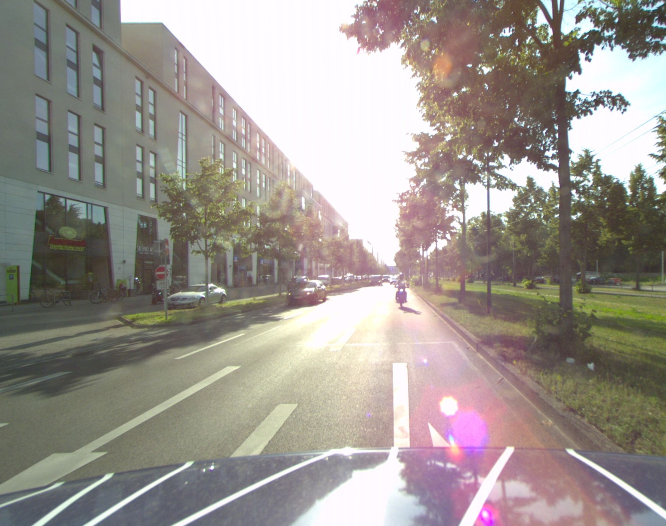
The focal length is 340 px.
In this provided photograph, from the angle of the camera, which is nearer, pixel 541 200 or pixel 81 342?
pixel 81 342

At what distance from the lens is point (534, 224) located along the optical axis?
3077 cm

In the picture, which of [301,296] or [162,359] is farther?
[301,296]

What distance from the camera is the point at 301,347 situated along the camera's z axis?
857 cm

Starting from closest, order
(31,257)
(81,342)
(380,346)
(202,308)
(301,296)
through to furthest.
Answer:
(380,346)
(81,342)
(202,308)
(301,296)
(31,257)

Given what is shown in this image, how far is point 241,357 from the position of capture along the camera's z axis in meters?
7.93

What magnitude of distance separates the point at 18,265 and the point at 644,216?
4756cm

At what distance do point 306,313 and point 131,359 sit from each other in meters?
8.83

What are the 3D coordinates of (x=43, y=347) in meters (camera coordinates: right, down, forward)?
(-7.51, 2.32, 10.72)

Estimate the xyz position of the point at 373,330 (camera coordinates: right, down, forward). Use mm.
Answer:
(1373, 2105, 10442)

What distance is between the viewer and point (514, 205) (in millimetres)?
31833

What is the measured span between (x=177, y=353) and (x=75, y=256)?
948 inches

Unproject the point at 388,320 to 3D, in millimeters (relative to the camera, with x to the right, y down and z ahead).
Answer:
(2223, 2188, 12647)

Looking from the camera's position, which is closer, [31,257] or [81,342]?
[81,342]

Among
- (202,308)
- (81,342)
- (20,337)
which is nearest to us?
(81,342)

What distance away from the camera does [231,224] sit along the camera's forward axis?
16421 mm

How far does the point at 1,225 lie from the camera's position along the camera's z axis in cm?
2279

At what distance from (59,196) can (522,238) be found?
3603 centimetres

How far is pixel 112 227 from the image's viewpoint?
30.0 m

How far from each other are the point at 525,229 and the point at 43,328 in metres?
34.1

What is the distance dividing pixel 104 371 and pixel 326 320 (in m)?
7.40

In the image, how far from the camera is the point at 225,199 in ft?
54.4

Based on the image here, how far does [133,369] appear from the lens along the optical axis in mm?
7537
